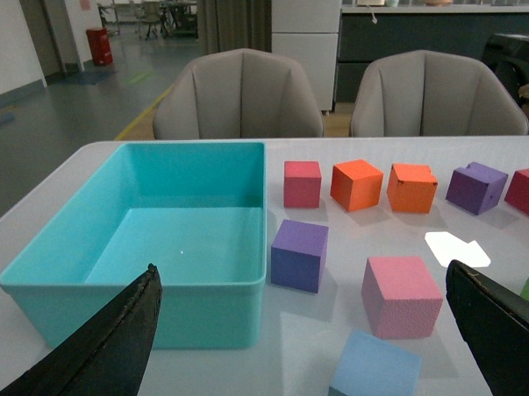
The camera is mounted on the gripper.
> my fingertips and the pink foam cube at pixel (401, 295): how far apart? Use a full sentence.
The pink foam cube at pixel (401, 295) is located 27.8 centimeters from the end effector's fingertips.
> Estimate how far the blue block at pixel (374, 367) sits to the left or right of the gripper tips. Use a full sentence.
The sideways correction needed to align the end effector with the blue block at pixel (374, 367) is 8.0 centimeters right.
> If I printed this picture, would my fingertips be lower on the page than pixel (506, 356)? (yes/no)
No.
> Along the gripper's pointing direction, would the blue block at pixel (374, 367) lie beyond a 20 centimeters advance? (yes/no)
No.
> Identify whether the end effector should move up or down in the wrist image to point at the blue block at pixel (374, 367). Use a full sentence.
To point straight at the blue block at pixel (374, 367), the robot's hand shifts in its camera picture down.
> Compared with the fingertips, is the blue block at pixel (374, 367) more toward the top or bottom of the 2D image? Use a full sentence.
The blue block at pixel (374, 367) is closer to the bottom edge than the fingertips.
